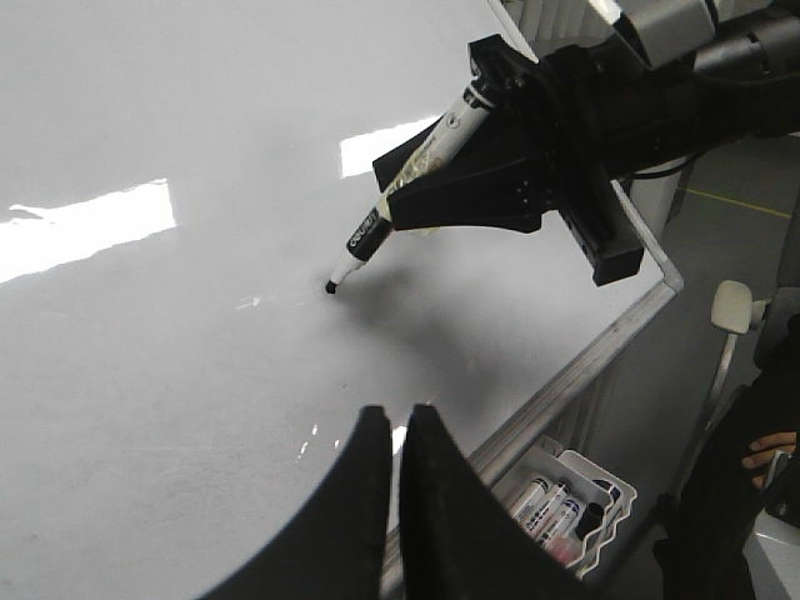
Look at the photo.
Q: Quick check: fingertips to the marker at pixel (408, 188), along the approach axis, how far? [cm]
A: 20.2 cm.
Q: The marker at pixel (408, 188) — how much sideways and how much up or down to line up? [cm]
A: 0.7 cm to the right and 0.6 cm up.
